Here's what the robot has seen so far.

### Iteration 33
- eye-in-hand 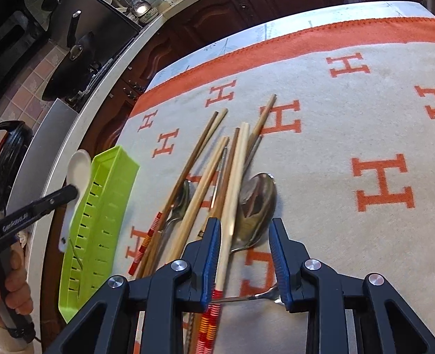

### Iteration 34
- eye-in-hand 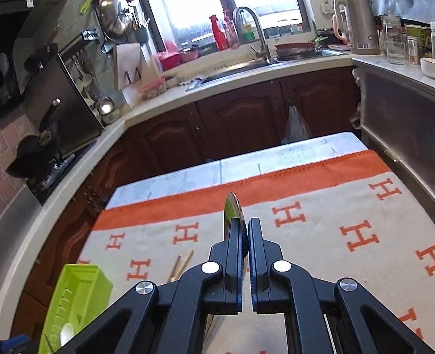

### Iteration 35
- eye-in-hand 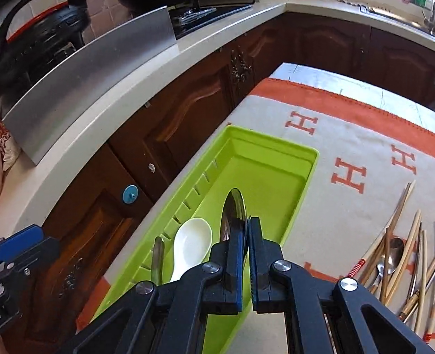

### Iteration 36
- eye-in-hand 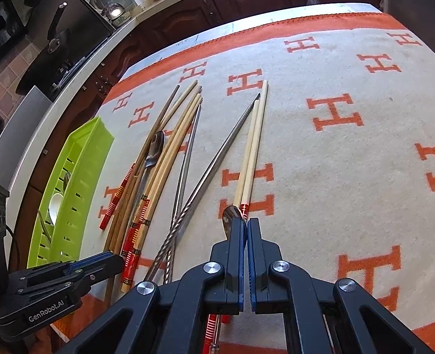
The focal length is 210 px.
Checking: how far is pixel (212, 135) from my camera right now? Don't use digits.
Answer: Twenty-two centimetres.
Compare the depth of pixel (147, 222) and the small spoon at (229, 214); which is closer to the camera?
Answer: The small spoon at (229, 214).
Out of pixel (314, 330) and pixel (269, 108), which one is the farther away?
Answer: Pixel (269, 108).
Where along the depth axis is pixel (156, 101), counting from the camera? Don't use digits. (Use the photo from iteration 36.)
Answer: Thirty-two centimetres.
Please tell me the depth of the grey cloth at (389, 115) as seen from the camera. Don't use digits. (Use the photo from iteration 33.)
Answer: Fourteen centimetres.
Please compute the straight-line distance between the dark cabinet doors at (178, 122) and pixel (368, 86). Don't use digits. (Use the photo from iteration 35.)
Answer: Forty-three centimetres.
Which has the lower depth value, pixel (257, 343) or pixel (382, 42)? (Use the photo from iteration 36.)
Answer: Pixel (257, 343).
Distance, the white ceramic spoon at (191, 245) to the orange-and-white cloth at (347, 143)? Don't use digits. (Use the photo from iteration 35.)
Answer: Twenty-six centimetres.
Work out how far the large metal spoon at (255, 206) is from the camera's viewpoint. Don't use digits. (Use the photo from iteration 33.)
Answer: Sixteen centimetres.
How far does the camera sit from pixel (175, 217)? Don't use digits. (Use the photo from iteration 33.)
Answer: Twenty-two centimetres.
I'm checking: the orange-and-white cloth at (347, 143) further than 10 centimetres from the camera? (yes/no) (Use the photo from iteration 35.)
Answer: Yes.
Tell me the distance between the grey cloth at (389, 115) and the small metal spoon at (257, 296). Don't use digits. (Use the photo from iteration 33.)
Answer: Nineteen centimetres.
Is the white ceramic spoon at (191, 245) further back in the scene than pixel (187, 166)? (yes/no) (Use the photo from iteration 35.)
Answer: No.
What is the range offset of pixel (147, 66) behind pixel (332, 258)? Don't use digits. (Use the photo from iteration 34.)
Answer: Ninety-five centimetres.
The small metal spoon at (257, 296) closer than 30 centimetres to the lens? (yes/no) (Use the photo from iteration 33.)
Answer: Yes.
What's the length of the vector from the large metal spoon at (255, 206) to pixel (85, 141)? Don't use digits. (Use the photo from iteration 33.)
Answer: Fifty-three centimetres.
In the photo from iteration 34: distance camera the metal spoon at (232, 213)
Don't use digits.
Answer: Thirteen centimetres.
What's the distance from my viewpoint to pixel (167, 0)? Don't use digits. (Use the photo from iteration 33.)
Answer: Seventy-nine centimetres.
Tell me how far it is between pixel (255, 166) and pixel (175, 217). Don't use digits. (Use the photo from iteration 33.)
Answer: Ten centimetres.
